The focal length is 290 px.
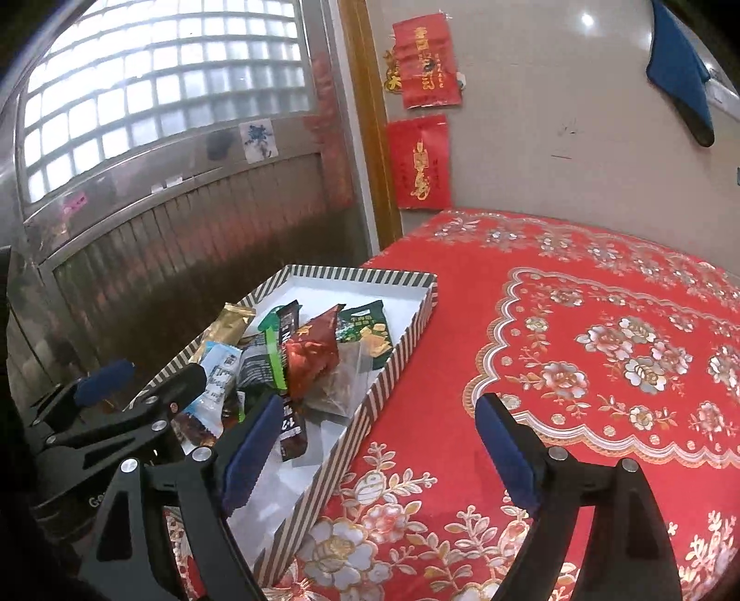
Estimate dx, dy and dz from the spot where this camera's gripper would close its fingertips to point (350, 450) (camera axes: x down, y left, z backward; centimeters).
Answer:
(5.2, 1.9, -4.8)

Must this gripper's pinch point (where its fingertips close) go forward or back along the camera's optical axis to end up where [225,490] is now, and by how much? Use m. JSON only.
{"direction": "back", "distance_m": 0.071}

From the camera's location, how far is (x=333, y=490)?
0.162 m

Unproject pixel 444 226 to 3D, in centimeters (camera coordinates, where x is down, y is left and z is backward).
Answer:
(-19.4, -14.2, -56.9)

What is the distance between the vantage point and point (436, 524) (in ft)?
0.456

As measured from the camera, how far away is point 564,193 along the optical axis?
20.44 inches

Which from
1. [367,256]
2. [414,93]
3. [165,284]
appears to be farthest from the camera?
[367,256]

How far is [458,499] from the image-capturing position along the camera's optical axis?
15.0 cm

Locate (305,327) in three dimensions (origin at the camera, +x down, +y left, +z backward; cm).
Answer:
(0.7, 5.4, -21.1)

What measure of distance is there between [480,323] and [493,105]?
22.57 inches

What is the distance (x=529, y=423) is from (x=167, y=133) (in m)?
0.599

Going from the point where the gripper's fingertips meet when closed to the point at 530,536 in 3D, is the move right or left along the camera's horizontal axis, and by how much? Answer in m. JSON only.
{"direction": "right", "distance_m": 0.034}

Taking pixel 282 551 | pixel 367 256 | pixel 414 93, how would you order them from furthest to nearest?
pixel 367 256 → pixel 414 93 → pixel 282 551

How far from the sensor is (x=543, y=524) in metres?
0.045

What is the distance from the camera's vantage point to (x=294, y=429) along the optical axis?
0.178m

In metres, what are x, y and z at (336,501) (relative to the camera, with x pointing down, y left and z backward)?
(0.123, 0.027, -0.161)

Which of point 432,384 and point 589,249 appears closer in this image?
point 432,384

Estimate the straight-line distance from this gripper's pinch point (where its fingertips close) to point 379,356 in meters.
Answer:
0.130

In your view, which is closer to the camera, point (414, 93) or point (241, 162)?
point (241, 162)

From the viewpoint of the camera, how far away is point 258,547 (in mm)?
130

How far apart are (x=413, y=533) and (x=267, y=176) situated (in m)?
0.589

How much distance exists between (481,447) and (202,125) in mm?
586

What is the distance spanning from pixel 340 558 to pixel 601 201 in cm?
77.1

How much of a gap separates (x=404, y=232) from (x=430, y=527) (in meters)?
0.800

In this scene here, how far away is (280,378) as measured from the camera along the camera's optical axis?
0.187 metres

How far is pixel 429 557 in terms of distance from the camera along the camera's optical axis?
121 mm

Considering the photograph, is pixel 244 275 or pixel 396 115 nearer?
pixel 244 275
